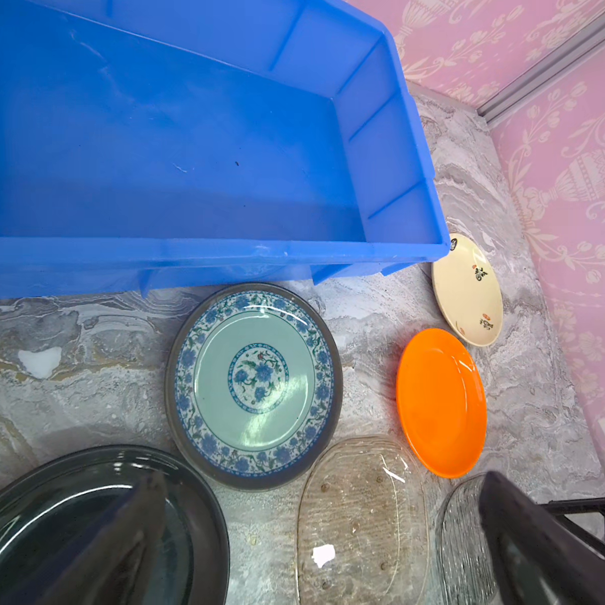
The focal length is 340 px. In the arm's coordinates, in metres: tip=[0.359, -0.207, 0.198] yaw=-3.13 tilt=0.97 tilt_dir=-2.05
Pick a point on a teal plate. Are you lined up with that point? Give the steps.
Teal plate: pixel (253, 379)
Going straight down, the gripper lands at: (181, 454)
Error right in the image ≈ 0.053 m
Error up in the image ≈ 0.050 m
Image right, in the arm's axes = (cos(yaw), sin(yaw)) = (cos(-3.13), sin(-3.13)) = (-1.000, -0.012)
Image up, in the arm's axes = (-sin(yaw), cos(yaw)) = (0.012, -1.000)
Move = error right × image right + error up × image up = 0.053 × (-1.000, -0.012) + 0.050 × (0.012, -1.000) = (-0.052, -0.051) m
Target = tip + move = (0.359, -0.207) + (-0.052, -0.051) = (0.307, -0.258) m
Length of the move = √((-0.052)² + (-0.051)²) = 0.073 m
Lined up (within 0.02 m)? 0.073 ≥ 0.02, so no
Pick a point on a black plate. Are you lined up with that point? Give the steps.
Black plate: pixel (49, 505)
Going straight down, the gripper lands at: (181, 454)
Error right in the image ≈ -0.065 m
Error up in the image ≈ -0.022 m
Image right, in the arm's axes = (cos(yaw), sin(yaw)) = (cos(-3.13), sin(-3.13)) = (-1.000, -0.012)
Image up, in the arm's axes = (-sin(yaw), cos(yaw)) = (0.012, -1.000)
Move = error right × image right + error up × image up = -0.065 × (-1.000, -0.012) + (-0.022) × (0.012, -1.000) = (0.065, 0.023) m
Target = tip + move = (0.359, -0.207) + (0.065, 0.023) = (0.424, -0.184) m
Length of the move = √(0.065² + 0.023²) = 0.069 m
Lined up (within 0.02 m)? 0.069 ≥ 0.02, so no
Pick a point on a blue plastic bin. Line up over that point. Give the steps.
Blue plastic bin: pixel (79, 145)
Going straight down, the gripper lands at: (181, 454)
Error right in the image ≈ -0.096 m
Error up in the image ≈ 0.196 m
Image right, in the arm's axes = (cos(yaw), sin(yaw)) = (cos(-3.13), sin(-3.13)) = (-1.000, -0.012)
Image up, in the arm's axes = (-sin(yaw), cos(yaw)) = (0.012, -1.000)
Move = error right × image right + error up × image up = -0.096 × (-1.000, -0.012) + 0.196 × (0.012, -1.000) = (0.098, -0.195) m
Target = tip + move = (0.359, -0.207) + (0.098, -0.195) = (0.457, -0.402) m
Length of the move = √(0.098² + (-0.195)²) = 0.218 m
Lined up before moving (within 0.02 m)? 0.218 ≥ 0.02, so no
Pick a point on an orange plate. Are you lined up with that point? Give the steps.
Orange plate: pixel (442, 406)
Going straight down, the gripper lands at: (181, 454)
Error right in the image ≈ 0.289 m
Error up in the image ≈ 0.038 m
Image right, in the arm's axes = (cos(yaw), sin(yaw)) = (cos(-3.13), sin(-3.13)) = (-1.000, -0.012)
Image up, in the arm's axes = (-sin(yaw), cos(yaw)) = (0.012, -1.000)
Move = error right × image right + error up × image up = 0.289 × (-1.000, -0.012) + 0.038 × (0.012, -1.000) = (-0.289, -0.041) m
Target = tip + move = (0.359, -0.207) + (-0.289, -0.041) = (0.070, -0.248) m
Length of the move = √((-0.289)² + (-0.041)²) = 0.292 m
Lined up (within 0.02 m)? 0.292 ≥ 0.02, so no
